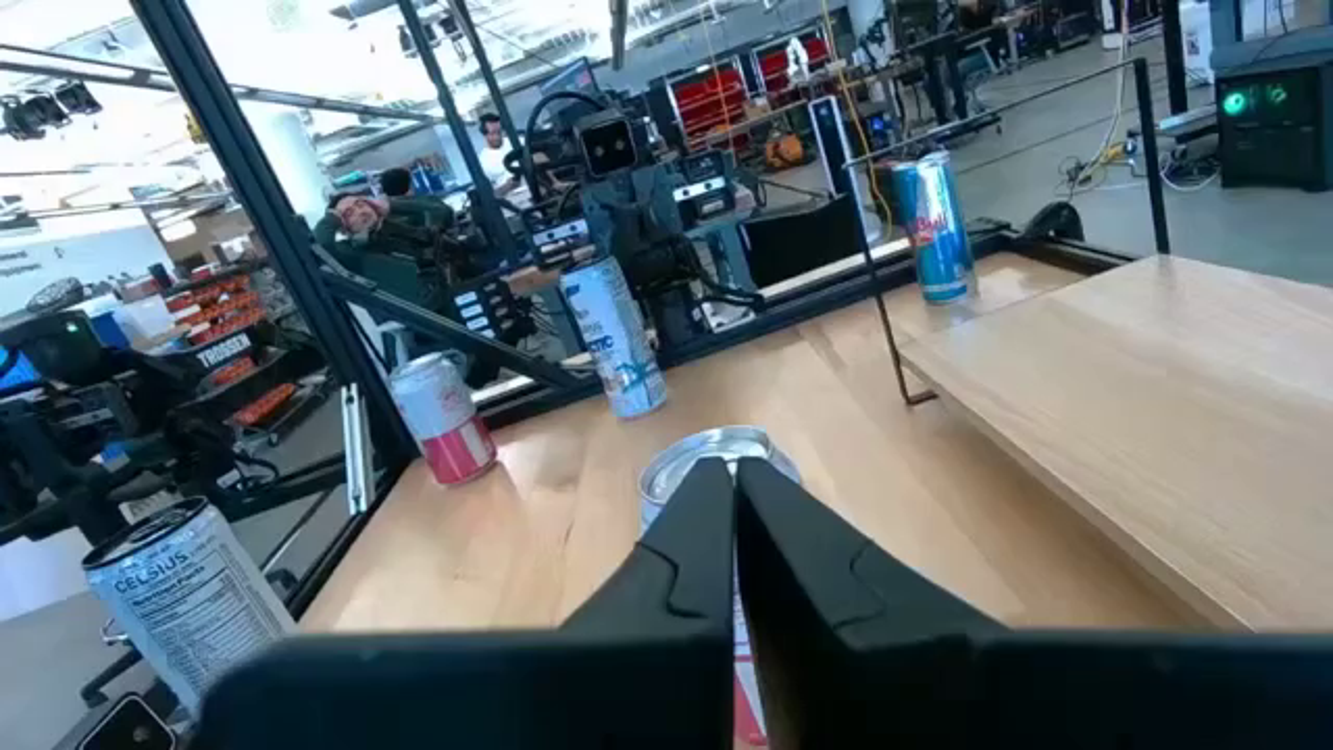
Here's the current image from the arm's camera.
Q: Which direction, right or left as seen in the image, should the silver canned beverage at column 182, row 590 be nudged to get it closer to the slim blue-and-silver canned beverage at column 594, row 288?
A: right
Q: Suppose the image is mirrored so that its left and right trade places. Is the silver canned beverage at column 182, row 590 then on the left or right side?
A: right
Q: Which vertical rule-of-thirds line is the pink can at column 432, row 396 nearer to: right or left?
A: left
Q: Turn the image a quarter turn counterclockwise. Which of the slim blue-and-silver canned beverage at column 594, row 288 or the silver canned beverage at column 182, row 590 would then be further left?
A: the slim blue-and-silver canned beverage
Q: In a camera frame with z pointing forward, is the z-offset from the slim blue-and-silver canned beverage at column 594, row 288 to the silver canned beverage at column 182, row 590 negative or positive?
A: negative
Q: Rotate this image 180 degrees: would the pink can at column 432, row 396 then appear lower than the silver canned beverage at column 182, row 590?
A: yes
